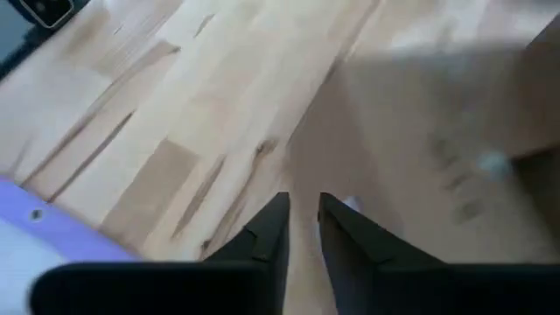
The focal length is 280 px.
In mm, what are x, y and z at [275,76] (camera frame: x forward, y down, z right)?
(334, -96, -5)

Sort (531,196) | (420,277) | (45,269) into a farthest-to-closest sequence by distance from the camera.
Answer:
(531,196)
(45,269)
(420,277)

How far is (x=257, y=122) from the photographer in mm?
312

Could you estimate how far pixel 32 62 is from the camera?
0.312 metres

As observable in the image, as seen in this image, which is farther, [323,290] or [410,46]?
[410,46]

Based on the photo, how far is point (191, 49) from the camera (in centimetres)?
33.7

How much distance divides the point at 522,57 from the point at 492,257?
267 mm

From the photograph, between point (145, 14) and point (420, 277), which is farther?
point (145, 14)

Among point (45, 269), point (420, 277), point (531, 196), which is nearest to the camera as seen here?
point (420, 277)

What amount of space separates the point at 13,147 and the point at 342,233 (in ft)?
1.138

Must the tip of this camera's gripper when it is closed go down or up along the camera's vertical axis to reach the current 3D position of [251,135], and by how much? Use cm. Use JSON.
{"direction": "up", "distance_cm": 4.3}

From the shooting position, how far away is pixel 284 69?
33.8 centimetres

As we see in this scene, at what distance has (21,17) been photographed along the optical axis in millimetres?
302

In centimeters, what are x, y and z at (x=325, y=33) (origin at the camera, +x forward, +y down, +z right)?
(36.1, -15.9, 5.9)

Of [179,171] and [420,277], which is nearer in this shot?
[420,277]

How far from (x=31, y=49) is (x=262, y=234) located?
0.396 meters

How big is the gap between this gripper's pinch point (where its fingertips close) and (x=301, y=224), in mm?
166

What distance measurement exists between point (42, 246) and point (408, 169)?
357 mm

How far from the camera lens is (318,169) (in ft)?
0.969

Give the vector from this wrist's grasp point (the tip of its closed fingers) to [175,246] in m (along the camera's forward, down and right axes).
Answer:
(0.150, 0.062, -0.106)

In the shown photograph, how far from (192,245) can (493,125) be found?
0.359 metres

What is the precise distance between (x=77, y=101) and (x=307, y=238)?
281 millimetres

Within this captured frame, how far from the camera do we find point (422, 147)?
31.6 centimetres

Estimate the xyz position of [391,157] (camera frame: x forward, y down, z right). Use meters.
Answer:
(0.309, -0.001, 0.122)

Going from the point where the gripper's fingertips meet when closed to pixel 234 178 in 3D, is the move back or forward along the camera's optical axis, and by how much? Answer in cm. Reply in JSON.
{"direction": "forward", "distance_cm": 17.8}

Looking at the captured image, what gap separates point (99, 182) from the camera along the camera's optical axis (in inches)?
10.79

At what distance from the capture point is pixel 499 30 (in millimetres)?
377
